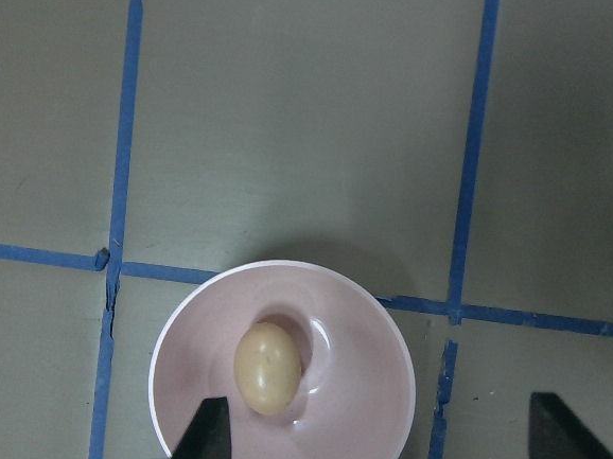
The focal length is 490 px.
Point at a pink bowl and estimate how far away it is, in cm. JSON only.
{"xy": [362, 328], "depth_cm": 31.1}
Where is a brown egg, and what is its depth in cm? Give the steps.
Location: (268, 370)
Endpoints: (267, 322), (267, 416)
Size in the image = 416 - 322 = 94 px
Physical size ≈ 5.7 cm
Distance = focal length * physical size / size in the image = 490 * 5.7 / 94 = 29.7 cm
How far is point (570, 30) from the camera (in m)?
0.325
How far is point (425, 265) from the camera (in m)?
0.336
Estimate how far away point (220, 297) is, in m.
0.296
